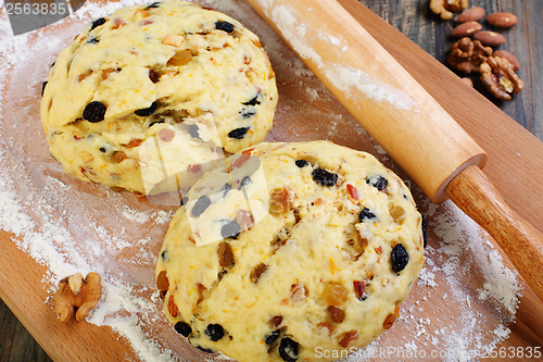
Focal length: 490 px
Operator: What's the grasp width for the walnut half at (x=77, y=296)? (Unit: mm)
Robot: 31 millimeters
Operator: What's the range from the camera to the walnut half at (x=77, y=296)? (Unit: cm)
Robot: 27 centimeters
